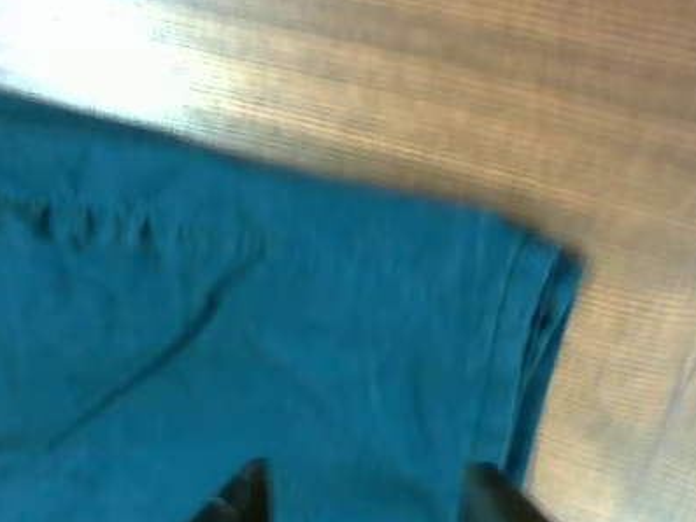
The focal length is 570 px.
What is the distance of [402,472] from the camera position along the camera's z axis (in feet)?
0.636

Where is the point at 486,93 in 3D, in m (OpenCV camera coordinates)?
(0.042, -0.051, 0.173)

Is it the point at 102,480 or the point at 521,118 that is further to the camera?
the point at 102,480

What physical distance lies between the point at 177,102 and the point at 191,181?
2.6 cm

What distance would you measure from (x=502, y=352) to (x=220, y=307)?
0.317ft

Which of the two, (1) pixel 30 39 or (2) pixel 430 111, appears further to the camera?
(1) pixel 30 39

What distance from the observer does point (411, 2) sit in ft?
0.570

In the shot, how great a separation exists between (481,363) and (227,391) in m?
0.089

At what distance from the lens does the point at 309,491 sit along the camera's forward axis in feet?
0.661

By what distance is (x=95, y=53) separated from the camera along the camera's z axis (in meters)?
0.198

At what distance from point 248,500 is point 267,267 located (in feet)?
0.404

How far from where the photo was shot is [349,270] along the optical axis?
0.188 m

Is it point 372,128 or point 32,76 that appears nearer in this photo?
point 372,128

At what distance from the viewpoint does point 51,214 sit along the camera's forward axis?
8.14 inches

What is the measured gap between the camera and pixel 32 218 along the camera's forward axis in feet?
0.684

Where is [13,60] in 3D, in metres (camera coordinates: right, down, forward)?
(-0.115, -0.069, 0.204)

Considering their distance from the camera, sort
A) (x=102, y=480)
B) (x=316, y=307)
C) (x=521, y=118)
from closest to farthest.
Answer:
(x=521, y=118), (x=316, y=307), (x=102, y=480)

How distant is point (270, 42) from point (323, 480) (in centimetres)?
14.9

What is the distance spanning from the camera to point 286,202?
0.189m

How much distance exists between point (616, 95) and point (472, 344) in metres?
0.087

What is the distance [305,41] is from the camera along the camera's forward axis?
0.182 meters

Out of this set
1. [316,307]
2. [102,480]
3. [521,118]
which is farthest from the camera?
[102,480]

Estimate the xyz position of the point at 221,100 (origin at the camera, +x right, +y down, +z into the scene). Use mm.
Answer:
(-41, -53, 191)
